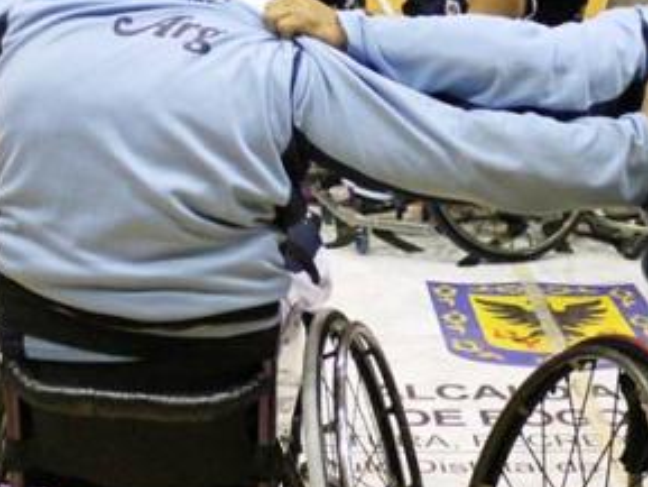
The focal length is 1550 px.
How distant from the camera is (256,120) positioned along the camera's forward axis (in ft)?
6.34

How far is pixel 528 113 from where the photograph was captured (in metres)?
2.04

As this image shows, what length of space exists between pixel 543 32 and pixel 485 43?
9 centimetres

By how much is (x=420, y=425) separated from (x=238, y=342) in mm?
1368

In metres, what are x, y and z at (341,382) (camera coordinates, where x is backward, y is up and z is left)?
(-2.20, -0.20, -0.03)

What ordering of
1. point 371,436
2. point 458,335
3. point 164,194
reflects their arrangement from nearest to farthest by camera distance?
point 164,194 → point 371,436 → point 458,335

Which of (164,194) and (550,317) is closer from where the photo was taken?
(164,194)

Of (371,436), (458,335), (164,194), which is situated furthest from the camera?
(458,335)

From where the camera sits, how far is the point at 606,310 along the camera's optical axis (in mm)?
4077

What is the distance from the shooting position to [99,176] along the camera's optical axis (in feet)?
6.31

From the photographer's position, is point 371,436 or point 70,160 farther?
point 371,436

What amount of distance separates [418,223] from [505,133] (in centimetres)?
281

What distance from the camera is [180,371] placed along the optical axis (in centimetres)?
198

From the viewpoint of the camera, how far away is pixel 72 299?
1.96 meters

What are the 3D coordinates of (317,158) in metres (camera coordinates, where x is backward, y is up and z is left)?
(-2.00, 0.11, 0.01)

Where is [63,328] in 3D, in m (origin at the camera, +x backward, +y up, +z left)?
(-1.98, -0.11, 0.33)

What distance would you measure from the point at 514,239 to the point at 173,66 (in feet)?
8.80

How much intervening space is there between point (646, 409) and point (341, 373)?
45cm

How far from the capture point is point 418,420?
3.32 meters

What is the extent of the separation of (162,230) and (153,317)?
4.4 inches

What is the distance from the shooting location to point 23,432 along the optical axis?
205cm

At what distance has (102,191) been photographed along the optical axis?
6.32 ft

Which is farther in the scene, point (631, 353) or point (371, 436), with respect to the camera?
point (371, 436)
